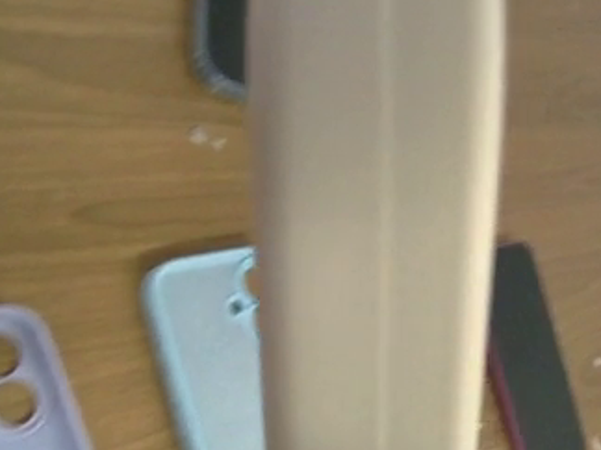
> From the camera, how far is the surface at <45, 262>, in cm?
approx. 27.5cm
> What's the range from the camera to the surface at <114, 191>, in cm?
approx. 30.3cm
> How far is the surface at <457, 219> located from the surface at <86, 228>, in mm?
approx. 262mm
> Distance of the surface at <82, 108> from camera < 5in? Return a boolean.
false
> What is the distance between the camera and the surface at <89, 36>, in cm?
approx. 31.9cm
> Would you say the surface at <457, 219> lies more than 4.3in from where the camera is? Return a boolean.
false
